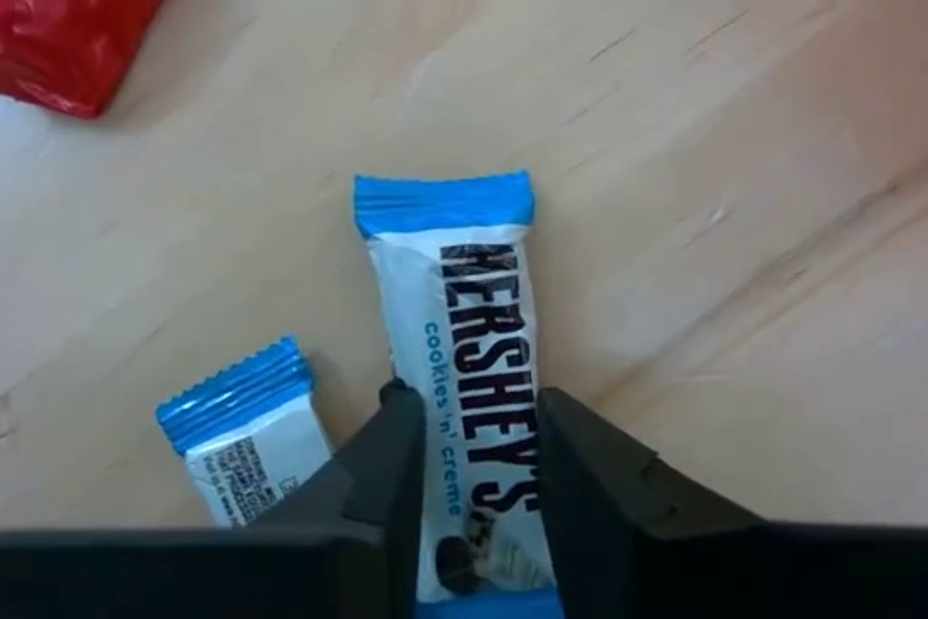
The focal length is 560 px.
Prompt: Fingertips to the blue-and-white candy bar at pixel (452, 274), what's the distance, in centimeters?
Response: 3.1 centimeters.

